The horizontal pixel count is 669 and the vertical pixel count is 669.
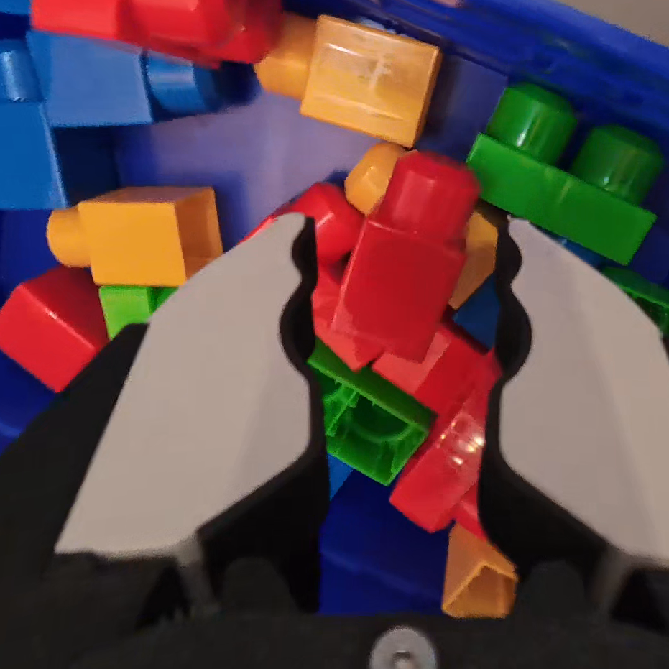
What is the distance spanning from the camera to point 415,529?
10.23 inches

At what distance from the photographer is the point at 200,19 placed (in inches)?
5.03

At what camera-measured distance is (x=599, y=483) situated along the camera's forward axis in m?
0.068

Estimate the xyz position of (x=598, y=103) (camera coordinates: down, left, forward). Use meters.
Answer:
(-0.068, -0.078, 0.153)

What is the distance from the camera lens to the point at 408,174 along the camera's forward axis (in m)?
0.155

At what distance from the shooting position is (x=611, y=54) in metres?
0.096

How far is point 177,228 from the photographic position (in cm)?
21.4

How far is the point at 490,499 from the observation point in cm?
7.6

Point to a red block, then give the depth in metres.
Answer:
(403, 271), 0.164 metres

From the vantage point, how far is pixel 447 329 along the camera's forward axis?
0.669ft

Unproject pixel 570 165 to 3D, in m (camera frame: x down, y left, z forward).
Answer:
(-0.062, -0.087, 0.195)

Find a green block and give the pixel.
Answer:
[373,417]
